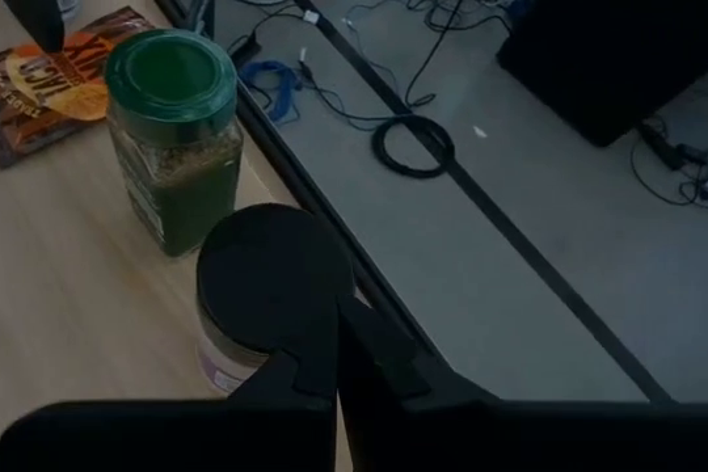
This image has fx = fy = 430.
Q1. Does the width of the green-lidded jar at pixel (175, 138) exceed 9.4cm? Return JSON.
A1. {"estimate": false}

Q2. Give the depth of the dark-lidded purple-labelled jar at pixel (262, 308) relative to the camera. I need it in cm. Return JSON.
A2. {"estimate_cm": 11.6}

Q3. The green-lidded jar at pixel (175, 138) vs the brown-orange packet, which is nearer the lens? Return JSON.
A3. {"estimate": "green-lidded jar"}

